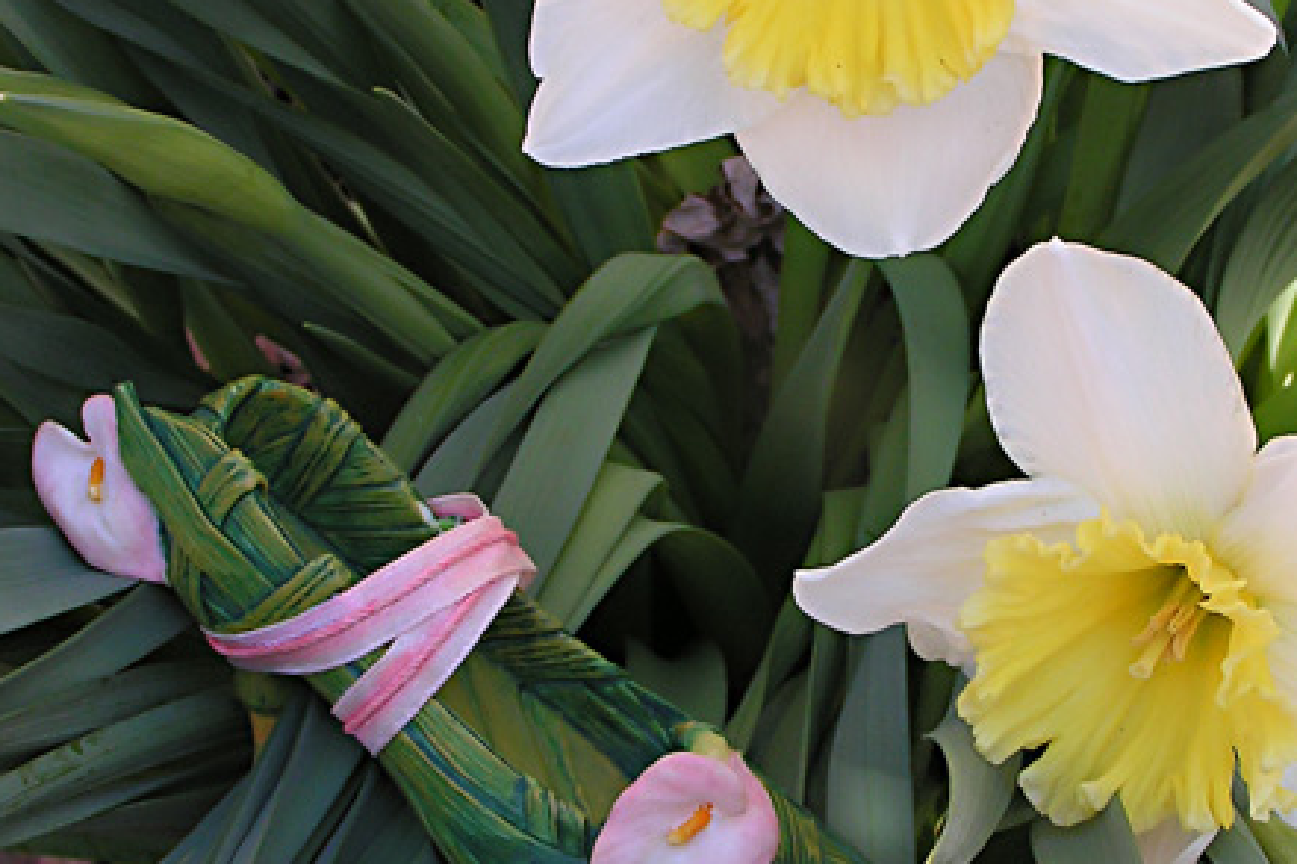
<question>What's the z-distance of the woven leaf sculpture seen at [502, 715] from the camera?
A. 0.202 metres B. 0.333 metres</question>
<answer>B</answer>
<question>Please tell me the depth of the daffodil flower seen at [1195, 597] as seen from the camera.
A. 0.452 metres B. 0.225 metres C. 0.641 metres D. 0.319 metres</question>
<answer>D</answer>
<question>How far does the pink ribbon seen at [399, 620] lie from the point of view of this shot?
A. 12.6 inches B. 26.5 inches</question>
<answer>A</answer>
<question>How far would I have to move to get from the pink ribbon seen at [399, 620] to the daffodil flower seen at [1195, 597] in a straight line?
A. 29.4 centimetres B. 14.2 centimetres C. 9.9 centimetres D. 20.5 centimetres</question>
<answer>C</answer>
